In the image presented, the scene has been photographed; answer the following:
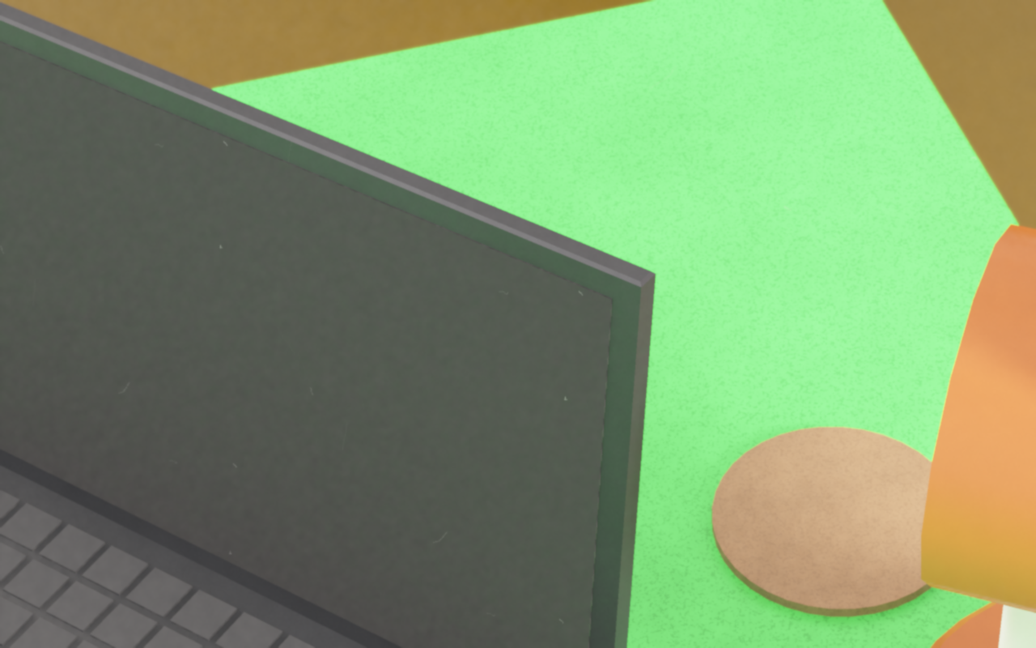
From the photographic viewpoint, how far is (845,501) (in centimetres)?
105.7

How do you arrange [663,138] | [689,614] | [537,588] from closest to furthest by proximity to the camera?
[537,588]
[689,614]
[663,138]

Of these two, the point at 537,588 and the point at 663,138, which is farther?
the point at 663,138

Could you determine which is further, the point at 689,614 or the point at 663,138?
the point at 663,138

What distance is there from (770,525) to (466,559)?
142mm

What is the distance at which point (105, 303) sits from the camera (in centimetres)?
99.0

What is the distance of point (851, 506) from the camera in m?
1.055

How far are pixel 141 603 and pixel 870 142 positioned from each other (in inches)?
14.23

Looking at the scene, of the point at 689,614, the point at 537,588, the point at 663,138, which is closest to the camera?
the point at 537,588

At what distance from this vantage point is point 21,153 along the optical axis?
38.40 inches

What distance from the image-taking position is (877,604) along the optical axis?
1.022m

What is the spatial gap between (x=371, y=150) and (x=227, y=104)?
29.7 cm

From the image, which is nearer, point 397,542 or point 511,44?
point 397,542

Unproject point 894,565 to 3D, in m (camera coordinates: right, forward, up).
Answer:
(0.128, 1.035, -0.082)

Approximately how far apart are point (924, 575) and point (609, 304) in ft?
0.382

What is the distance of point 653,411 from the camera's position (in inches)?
43.21

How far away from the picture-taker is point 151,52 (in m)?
2.652

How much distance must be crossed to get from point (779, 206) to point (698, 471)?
14.6 centimetres

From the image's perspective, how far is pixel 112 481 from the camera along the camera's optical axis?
103.8 centimetres

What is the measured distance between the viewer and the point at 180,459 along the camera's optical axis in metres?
1.010

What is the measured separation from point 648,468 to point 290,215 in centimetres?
21.4

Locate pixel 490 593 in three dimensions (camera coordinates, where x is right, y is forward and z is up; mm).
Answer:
(-9, 954, -84)

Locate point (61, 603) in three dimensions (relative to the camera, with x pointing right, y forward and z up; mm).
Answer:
(-153, 1022, -94)
